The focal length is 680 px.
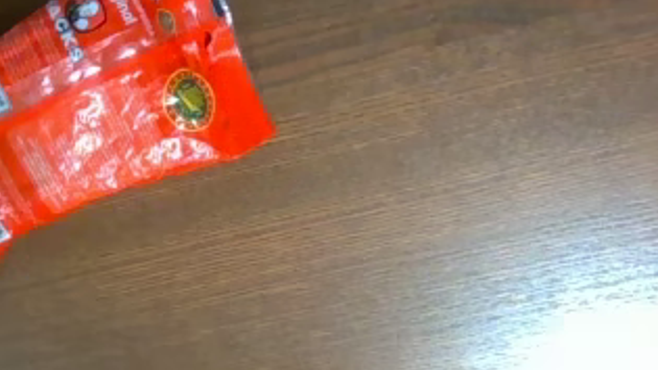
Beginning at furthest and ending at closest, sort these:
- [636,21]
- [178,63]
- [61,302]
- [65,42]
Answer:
[636,21] > [61,302] > [178,63] > [65,42]

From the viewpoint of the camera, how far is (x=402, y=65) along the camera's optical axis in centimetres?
35.1

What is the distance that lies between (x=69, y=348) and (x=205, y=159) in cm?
12.8

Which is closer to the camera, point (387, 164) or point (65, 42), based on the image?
point (65, 42)

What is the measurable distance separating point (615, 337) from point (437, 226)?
0.114m

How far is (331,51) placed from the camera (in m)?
0.345

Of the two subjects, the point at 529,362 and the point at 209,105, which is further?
the point at 529,362

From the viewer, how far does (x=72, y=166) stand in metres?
0.298

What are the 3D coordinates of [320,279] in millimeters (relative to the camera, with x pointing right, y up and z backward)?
(-5, -49, -357)

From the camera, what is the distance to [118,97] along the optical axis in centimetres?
29.9

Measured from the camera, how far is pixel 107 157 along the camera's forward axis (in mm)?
302

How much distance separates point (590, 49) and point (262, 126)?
0.168 metres

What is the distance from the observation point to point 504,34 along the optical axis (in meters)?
0.356

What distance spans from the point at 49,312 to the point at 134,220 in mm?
68

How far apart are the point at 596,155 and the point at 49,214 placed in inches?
10.80

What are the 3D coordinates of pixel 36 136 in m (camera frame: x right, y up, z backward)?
(-0.131, 0.022, -0.291)

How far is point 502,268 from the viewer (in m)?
0.369

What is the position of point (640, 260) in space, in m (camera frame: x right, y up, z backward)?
(0.159, -0.040, -0.379)

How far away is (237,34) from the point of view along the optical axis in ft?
1.108

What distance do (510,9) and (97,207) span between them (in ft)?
0.753

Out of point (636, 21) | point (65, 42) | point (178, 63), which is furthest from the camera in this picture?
point (636, 21)

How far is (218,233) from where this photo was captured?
347 millimetres

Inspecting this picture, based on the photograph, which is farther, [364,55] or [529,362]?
[529,362]
